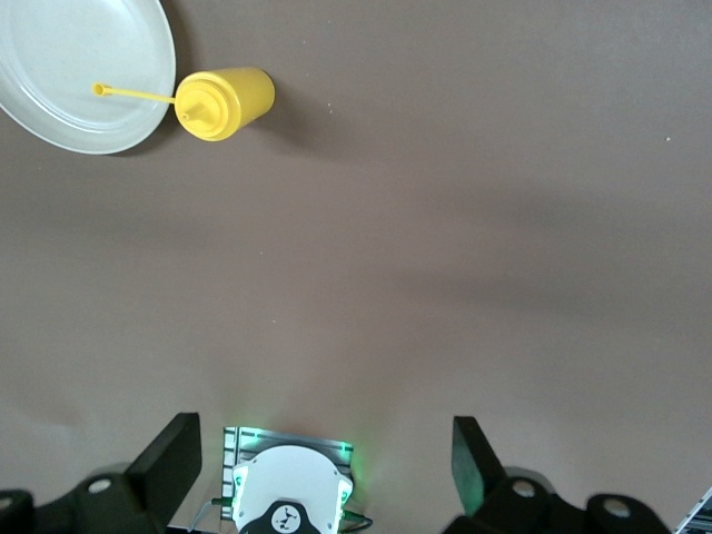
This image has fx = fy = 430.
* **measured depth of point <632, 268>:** 50.9 cm.
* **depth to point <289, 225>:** 49.4 cm.
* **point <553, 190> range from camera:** 47.0 cm.
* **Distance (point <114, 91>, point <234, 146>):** 15.7 cm.
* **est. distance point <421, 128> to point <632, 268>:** 30.6 cm.
